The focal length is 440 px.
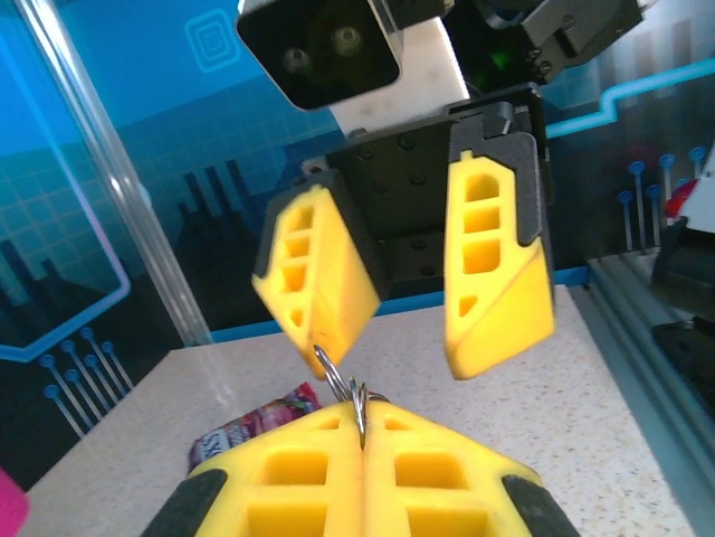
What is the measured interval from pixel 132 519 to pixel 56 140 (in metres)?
0.574

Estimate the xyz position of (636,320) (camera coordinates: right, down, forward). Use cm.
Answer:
(32.2, 6.1, 49.7)

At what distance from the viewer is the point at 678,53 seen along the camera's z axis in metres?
0.545

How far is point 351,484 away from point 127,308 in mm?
796

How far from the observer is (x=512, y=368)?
488 mm

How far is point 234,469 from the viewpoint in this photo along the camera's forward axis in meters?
0.066

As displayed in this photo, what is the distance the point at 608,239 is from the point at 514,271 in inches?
25.26

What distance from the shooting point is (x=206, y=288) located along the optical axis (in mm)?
846

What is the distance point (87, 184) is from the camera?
0.720m

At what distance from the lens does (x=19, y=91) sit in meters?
0.642

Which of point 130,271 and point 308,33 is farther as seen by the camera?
point 130,271

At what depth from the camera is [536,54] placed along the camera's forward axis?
209 millimetres

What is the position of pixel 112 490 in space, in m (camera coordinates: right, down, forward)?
(-0.286, 0.259, 0.501)

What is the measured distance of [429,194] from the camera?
167 millimetres

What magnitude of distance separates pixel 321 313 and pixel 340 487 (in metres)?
0.076

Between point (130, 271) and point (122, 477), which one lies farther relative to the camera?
point (130, 271)

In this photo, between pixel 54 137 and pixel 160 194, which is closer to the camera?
pixel 54 137

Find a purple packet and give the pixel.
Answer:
(251, 432)
